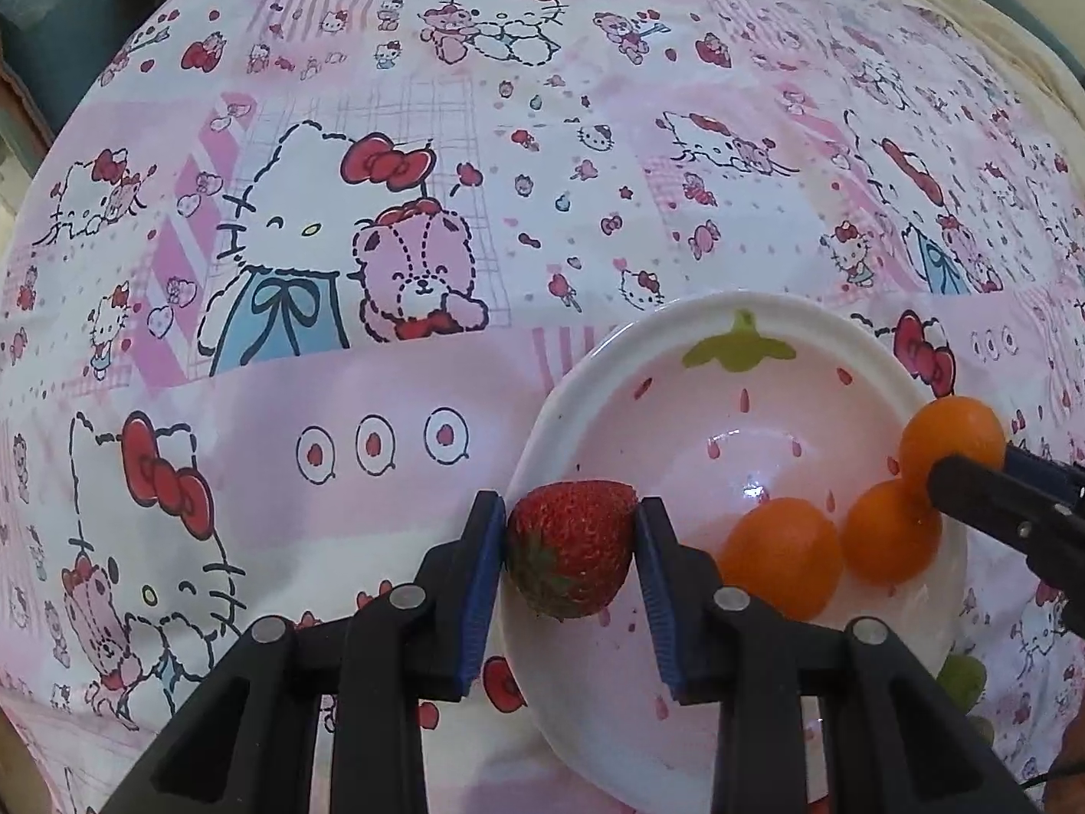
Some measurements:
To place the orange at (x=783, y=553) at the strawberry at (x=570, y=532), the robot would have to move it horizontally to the left in the image.
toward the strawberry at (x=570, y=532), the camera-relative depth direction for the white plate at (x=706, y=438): closer
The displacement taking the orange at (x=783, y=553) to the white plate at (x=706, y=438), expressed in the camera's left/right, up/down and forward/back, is 0.013m to the left, 0.031m up and 0.045m forward.
